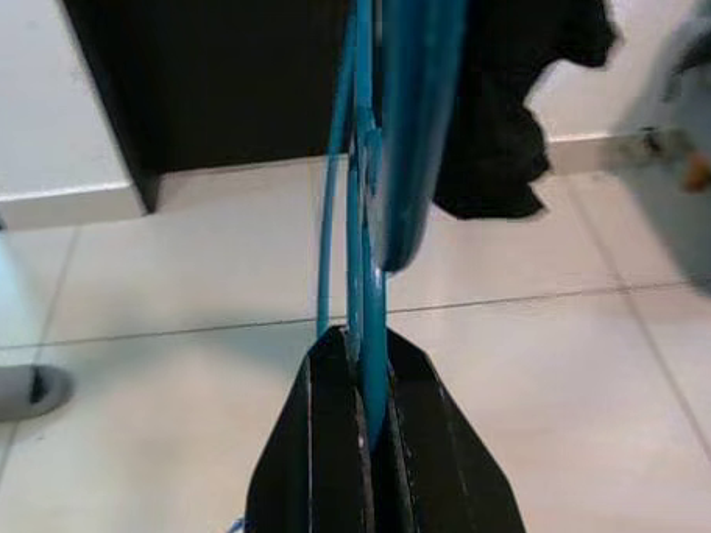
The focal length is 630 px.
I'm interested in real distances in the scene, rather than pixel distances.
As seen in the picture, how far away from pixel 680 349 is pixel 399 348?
3.596 ft

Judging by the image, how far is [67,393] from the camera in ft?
3.498

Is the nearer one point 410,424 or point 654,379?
point 410,424

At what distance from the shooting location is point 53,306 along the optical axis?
119.1 cm

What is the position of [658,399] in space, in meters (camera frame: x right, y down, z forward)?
(0.463, 0.204, 1.000)

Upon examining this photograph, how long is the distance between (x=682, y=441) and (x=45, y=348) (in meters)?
1.074

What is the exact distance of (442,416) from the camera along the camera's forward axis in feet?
0.260

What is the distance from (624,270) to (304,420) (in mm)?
1190

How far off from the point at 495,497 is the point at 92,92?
121.9 centimetres

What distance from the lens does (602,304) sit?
111.3 centimetres

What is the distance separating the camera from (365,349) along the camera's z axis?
7.8cm

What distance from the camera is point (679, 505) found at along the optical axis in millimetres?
909

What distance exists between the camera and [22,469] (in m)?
0.974

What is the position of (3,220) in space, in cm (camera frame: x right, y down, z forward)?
(-76.7, -10.1, 131.2)

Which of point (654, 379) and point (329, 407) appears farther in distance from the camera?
point (654, 379)

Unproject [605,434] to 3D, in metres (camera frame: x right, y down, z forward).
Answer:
(0.374, 0.251, 0.973)

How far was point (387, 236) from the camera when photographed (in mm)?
67

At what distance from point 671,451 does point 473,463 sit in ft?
3.332

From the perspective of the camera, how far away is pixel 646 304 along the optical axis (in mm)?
1109
